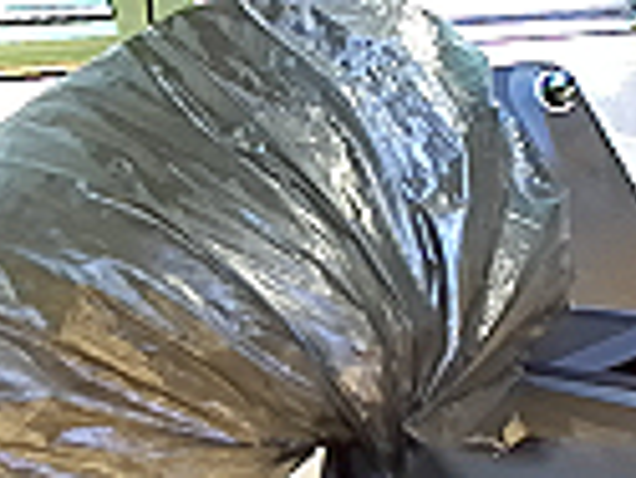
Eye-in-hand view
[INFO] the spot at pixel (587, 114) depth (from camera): 0.619m
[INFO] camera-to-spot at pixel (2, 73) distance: 0.721m
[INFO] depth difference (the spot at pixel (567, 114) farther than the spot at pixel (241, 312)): 0.493m
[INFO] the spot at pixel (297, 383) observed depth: 0.118m
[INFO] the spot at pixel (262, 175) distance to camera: 0.137m
